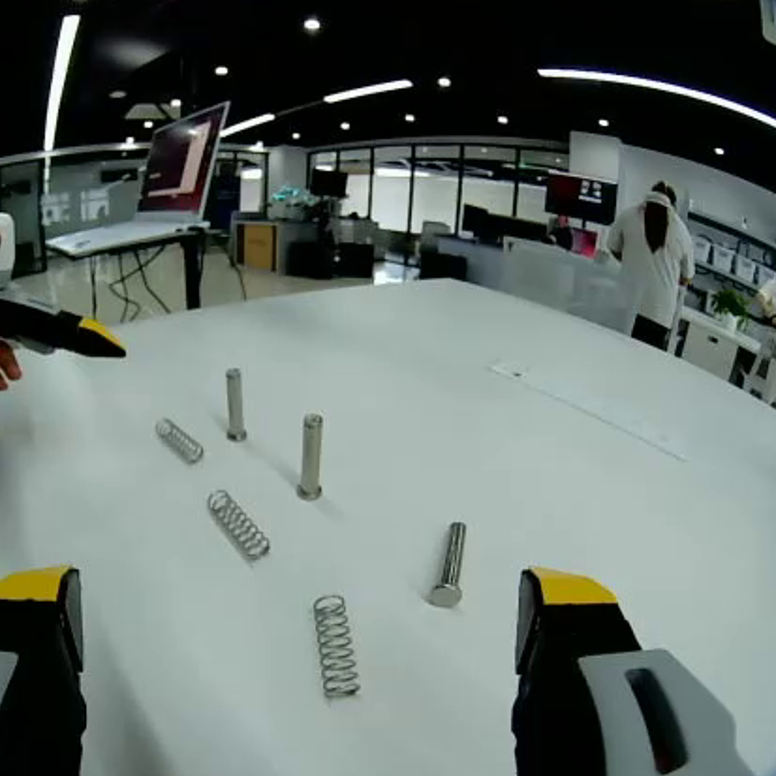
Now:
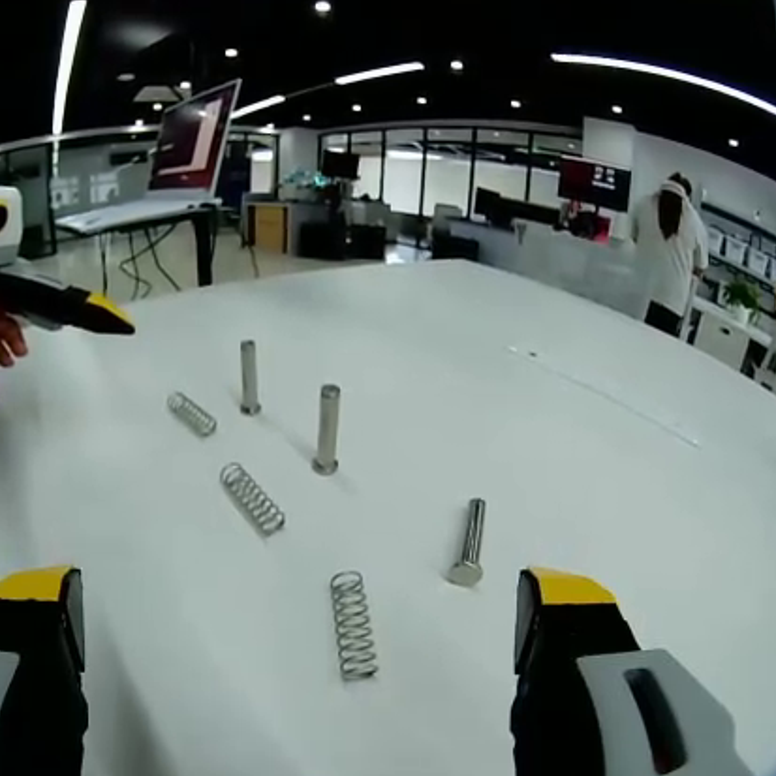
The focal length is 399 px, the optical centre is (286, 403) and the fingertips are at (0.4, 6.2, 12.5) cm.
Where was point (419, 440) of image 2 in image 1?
[402, 464]
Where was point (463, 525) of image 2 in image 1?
[443, 548]
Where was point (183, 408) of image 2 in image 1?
[171, 435]
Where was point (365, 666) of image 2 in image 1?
[347, 684]
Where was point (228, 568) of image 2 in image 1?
[216, 591]
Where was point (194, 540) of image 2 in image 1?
[183, 564]
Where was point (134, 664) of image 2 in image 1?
[133, 681]
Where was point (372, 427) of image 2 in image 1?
[356, 452]
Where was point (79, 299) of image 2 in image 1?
[71, 324]
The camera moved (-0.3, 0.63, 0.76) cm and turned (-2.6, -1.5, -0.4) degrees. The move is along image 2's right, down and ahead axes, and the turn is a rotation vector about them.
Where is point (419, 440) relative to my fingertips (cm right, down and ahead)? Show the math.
Same point in image 1: (402, 464)
Lens distortion: small
Without the rotation = (402, 464) rotated by (2.6, 1.5, 0.4) degrees = (412, 447)
Disparity in x = 412 − 419 = -7 px, too small to triangulate
Depth ≈ 28.3 cm
Right of the camera ≈ 9.9 cm
Down from the camera ≈ 2.8 cm
From the fingertips = (right, down, depth) − fingertips = (9.9, 2.8, 28.3) − (0.4, 6.2, 12.5) = (9.5, -3.4, 15.8) cm
Between the fingers? no
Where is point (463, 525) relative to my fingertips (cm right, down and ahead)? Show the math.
Same point in image 1: (443, 548)
Lens distortion: too large to triangulate
Depth ≈ 20.9 cm
Right of the camera ≈ 10.3 cm
Down from the camera ≈ 7.1 cm
From the fingertips = (right, down, depth) − fingertips = (10.3, 7.1, 20.9) − (0.4, 6.2, 12.5) = (9.9, 0.9, 8.4) cm
Between the fingers? no
